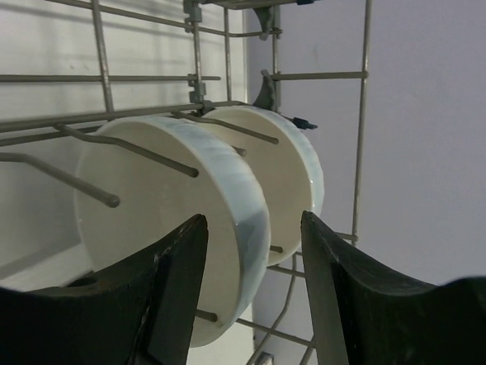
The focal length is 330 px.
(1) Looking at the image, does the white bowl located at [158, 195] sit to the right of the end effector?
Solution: No.
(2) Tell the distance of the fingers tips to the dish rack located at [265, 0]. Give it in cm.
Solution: About 21.3 cm.
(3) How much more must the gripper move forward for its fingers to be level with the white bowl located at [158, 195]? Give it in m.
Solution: Something like 0.024 m.
